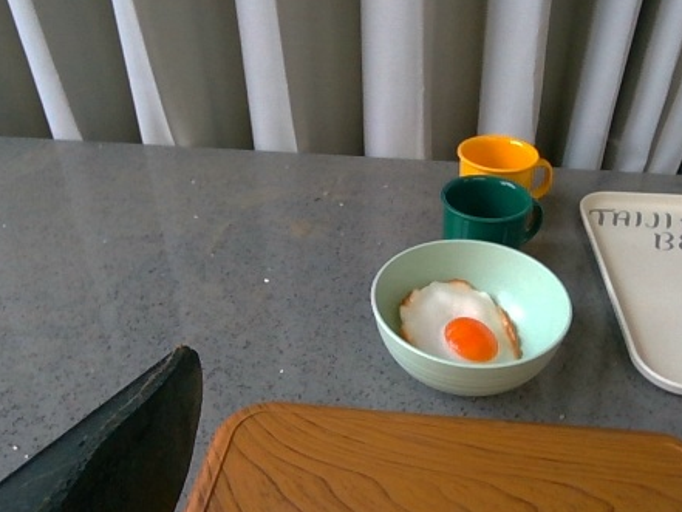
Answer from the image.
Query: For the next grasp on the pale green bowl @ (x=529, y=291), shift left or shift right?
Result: Confirmed: right.
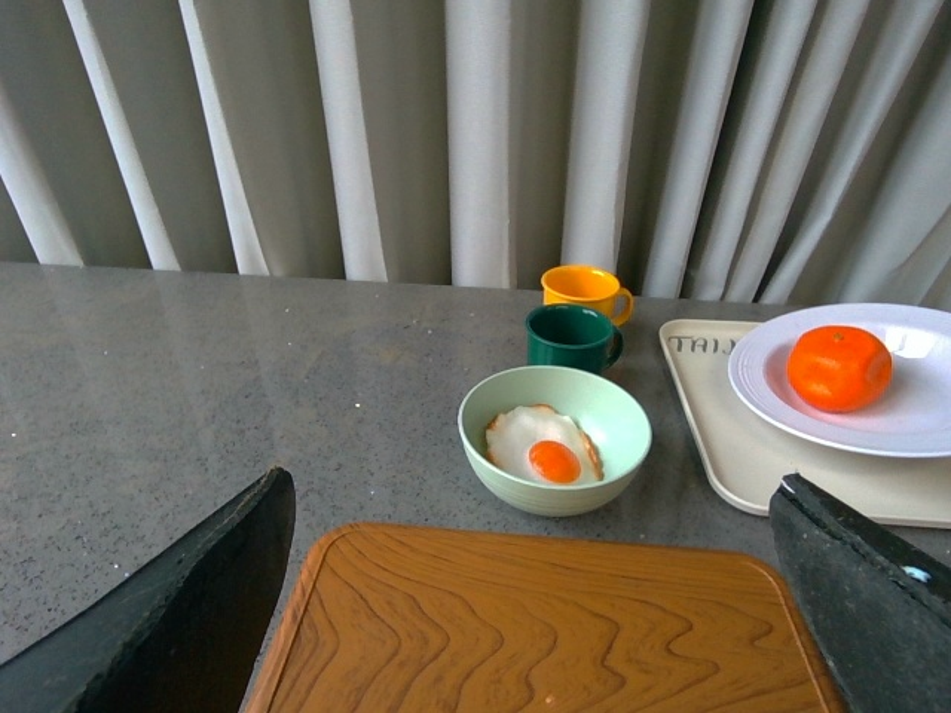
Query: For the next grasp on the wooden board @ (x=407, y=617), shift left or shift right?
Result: Confirmed: left.
